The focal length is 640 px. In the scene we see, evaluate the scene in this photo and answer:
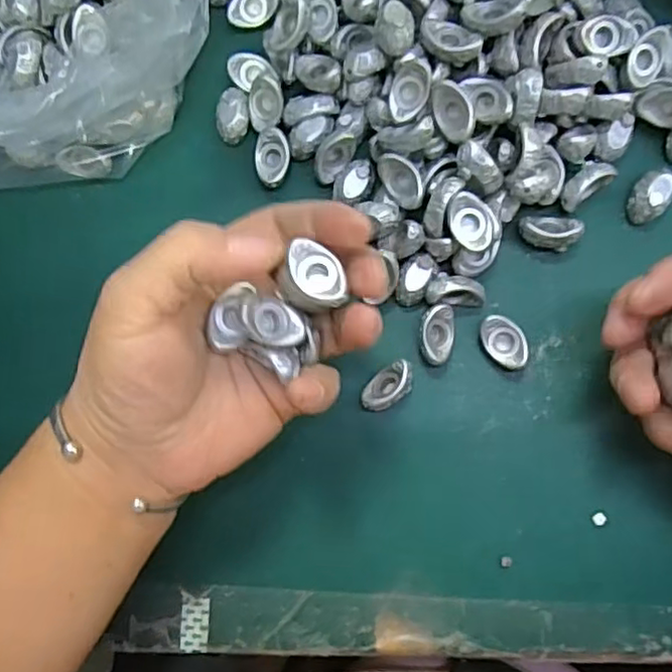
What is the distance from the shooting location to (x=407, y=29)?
0.282 meters

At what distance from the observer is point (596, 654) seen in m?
0.278

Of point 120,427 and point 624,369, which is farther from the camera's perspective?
point 624,369

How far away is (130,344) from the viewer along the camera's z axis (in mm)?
200

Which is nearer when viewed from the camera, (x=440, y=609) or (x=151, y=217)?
(x=440, y=609)

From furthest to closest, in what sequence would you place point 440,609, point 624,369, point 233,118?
point 233,118 > point 440,609 > point 624,369

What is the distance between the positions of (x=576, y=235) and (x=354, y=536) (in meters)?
0.168

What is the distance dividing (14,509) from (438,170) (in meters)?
0.224

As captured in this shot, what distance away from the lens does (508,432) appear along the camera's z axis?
0.960 feet

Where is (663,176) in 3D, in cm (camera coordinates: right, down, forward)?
(14.7, -7.1, 29.9)

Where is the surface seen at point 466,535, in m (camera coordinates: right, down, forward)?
(0.058, 0.089, 0.286)

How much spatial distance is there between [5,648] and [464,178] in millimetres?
254

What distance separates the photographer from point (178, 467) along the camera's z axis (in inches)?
8.83

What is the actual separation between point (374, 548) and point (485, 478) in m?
0.059

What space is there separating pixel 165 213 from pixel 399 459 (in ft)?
0.553

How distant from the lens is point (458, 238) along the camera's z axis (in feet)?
0.923

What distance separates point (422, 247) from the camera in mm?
295

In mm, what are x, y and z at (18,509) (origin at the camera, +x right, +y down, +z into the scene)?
(-110, 60, 217)

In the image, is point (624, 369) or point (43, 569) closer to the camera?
point (43, 569)

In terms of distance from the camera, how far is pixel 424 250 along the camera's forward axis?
11.64 inches

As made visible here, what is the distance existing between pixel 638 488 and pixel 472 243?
130mm

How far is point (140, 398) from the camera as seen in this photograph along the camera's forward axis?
0.209 m

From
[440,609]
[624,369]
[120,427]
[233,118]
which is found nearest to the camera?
[120,427]
